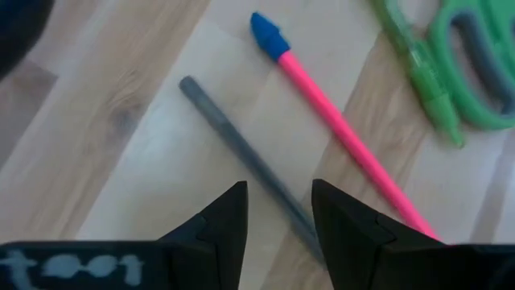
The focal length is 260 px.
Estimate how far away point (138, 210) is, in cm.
12.0
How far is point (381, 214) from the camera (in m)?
0.074
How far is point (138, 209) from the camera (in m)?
0.120
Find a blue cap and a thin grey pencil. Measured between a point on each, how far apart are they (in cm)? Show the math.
Blue cap: pixel (272, 43), depth ≈ 12.7 cm
Thin grey pencil: pixel (302, 224), depth ≈ 12.6 cm
Gap across the image ≈ 8.9 cm
Depth gap = 12.7 − 12.6 = 0.1 cm
Straight-line distance = √(gap across the image² + depth gap²) = √(8.9² + 0.1²) = 8.9 cm
